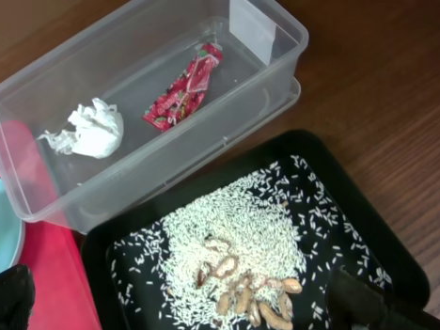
The distance separating the black tray located at x=390, y=254 from the fingertips is 256 mm.
